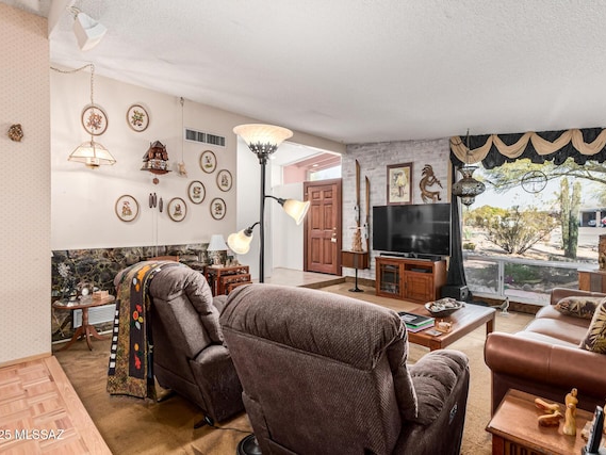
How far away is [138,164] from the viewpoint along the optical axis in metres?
4.00

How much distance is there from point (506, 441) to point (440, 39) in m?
2.59

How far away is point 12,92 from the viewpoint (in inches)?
104

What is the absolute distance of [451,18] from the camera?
2.31 metres

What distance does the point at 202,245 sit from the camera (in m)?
4.54

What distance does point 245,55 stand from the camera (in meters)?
3.01

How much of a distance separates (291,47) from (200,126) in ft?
6.82

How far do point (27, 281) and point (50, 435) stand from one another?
1389mm

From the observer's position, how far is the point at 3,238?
2.63 metres

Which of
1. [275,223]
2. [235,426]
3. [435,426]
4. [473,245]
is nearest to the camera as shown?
[435,426]

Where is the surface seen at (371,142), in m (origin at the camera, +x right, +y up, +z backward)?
(1.23, 1.53, -6.13)

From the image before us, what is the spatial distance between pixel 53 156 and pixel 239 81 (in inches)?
77.4

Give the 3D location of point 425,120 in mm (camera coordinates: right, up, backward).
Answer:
(1652, 1434, -4572)

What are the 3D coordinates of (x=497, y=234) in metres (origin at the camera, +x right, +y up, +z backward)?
(2.90, -0.11, -5.02)

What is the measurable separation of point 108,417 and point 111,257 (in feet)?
6.57

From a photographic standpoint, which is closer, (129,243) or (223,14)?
(223,14)

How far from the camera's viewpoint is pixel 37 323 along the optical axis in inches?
110

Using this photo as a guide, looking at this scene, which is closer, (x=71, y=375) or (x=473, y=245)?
(x=71, y=375)

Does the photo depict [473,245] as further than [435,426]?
Yes

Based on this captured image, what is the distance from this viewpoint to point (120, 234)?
12.7 ft

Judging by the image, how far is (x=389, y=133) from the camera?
213 inches

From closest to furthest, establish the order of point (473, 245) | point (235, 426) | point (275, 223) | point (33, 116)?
point (235, 426) < point (33, 116) < point (473, 245) < point (275, 223)

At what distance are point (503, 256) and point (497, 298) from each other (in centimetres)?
64
